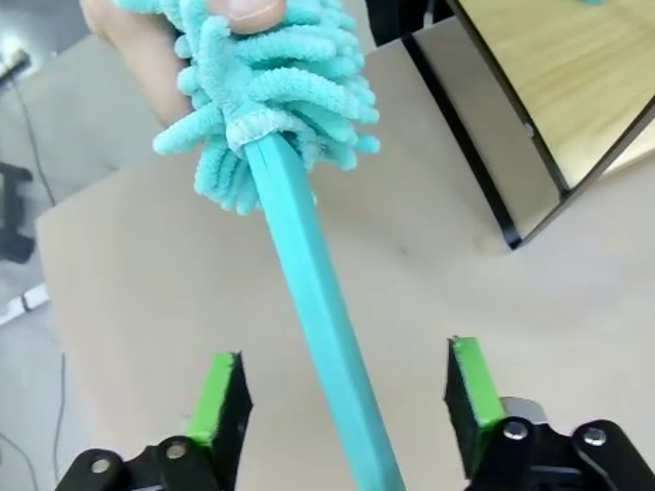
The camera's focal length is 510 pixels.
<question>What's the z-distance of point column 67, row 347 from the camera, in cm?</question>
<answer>43.0 centimetres</answer>
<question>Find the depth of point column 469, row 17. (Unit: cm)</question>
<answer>24.1 centimetres</answer>
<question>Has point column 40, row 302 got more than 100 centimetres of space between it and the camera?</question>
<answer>yes</answer>
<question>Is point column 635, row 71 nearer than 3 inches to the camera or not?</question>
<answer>no</answer>
